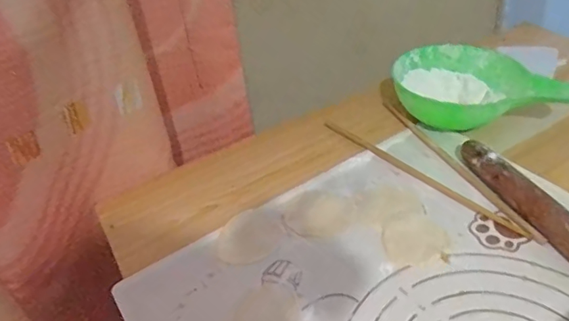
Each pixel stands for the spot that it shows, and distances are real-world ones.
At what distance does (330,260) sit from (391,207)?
8.9 centimetres

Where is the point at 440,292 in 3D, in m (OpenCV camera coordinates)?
(0.128, 0.108, 0.406)

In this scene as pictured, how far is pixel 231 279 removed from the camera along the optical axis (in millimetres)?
448

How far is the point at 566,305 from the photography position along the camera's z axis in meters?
0.386

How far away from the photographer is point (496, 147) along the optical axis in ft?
1.757

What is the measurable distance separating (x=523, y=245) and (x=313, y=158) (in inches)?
9.29

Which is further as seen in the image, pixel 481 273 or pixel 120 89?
pixel 120 89

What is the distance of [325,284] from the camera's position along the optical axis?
1.399ft

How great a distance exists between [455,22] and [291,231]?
81.7 cm

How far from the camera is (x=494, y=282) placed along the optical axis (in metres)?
0.409

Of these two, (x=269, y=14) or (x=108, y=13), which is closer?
(x=108, y=13)

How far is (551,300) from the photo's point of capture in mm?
390

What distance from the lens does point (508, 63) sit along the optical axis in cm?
58.3

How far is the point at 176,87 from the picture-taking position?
0.644m

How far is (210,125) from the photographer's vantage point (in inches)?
26.96

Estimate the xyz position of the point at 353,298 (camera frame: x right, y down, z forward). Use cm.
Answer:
(5.7, 11.5, 41.1)

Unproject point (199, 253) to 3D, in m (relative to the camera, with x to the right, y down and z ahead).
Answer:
(-0.081, 0.089, 0.473)

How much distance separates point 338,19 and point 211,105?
1.309 ft

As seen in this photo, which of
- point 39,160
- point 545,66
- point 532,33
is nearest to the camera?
point 39,160

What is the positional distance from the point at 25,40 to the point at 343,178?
13.14 inches

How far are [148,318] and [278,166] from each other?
0.224 m

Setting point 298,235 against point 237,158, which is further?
point 237,158

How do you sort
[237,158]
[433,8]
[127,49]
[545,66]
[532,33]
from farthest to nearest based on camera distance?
[433,8], [532,33], [545,66], [237,158], [127,49]
